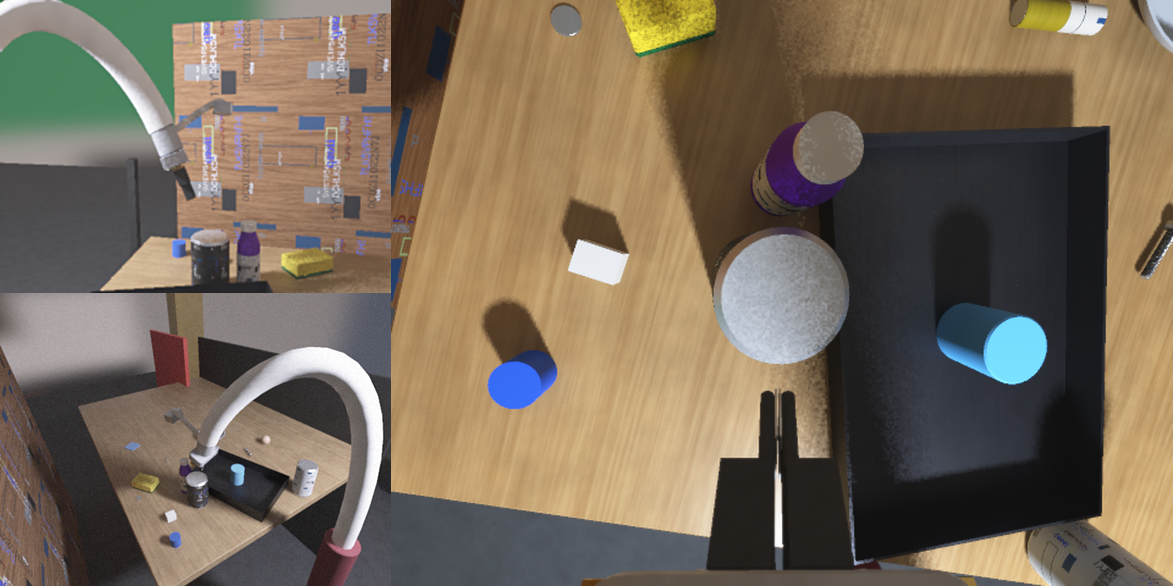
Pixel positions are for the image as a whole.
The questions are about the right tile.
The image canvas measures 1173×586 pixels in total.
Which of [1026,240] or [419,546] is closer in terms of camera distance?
[1026,240]

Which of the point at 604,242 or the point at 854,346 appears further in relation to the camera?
the point at 854,346

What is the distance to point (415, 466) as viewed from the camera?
30.9 cm

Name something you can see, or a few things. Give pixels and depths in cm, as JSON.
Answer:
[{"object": "tray", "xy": [939, 411], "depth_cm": 37.3}, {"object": "block", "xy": [598, 261], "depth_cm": 29.3}, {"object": "coin", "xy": [566, 21], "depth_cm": 29.3}, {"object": "bottle", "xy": [810, 159], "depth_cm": 19.3}, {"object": "can", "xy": [780, 295], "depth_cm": 22.9}, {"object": "cylinder", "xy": [522, 379], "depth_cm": 28.5}]

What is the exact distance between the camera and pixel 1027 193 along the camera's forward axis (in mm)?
365

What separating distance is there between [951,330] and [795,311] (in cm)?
16.9

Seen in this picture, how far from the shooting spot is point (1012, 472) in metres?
0.392

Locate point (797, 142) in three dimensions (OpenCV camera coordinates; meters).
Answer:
(0.007, -0.067, 0.195)

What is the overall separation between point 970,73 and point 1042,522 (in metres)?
0.372

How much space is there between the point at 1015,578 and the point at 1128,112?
0.433 metres

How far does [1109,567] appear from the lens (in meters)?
0.340

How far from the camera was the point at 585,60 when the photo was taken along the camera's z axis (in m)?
0.300

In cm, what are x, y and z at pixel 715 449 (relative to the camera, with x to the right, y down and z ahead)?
(-5.3, 12.4, 34.5)

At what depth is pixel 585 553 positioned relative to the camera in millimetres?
1171

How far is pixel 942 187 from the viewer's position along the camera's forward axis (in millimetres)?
351

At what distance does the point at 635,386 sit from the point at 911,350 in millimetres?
221

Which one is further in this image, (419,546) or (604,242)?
(419,546)

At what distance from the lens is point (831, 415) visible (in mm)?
356
